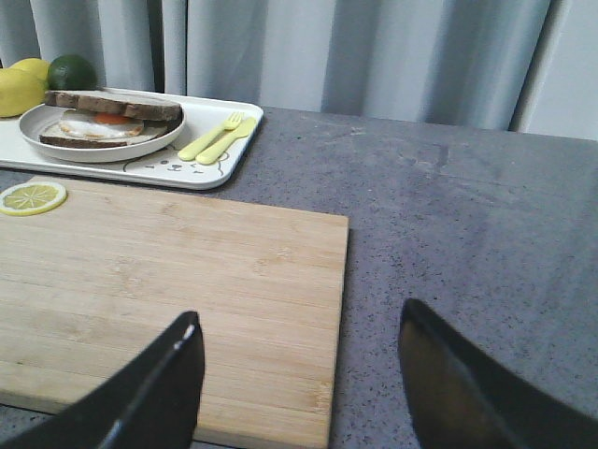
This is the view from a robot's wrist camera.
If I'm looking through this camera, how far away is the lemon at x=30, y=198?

Approx. 43.3 centimeters.

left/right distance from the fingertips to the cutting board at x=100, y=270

15.7 centimeters left.

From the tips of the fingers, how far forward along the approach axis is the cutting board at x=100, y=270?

Approx. 22.2 centimeters.

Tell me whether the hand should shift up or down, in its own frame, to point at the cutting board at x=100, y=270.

Down.

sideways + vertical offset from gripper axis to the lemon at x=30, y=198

25.3 centimeters left and 6.8 centimeters down.

